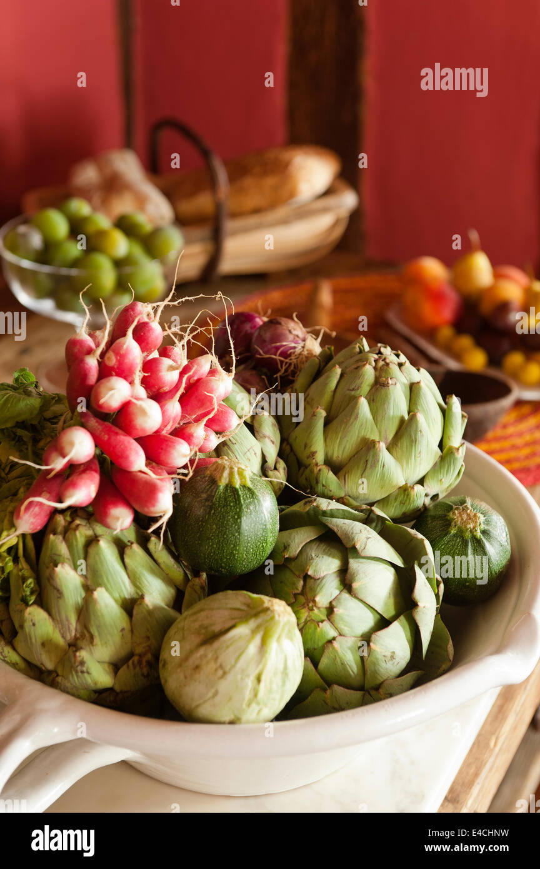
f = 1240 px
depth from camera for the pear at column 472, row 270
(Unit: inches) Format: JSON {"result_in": 50.9}
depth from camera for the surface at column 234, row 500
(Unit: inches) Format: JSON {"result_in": 26.8}
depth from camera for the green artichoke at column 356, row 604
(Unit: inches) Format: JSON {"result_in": 27.0}
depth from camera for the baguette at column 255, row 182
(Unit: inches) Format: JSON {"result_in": 56.4}
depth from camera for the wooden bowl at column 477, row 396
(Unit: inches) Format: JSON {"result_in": 39.5}
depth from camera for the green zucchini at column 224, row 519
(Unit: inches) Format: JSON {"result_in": 26.5}
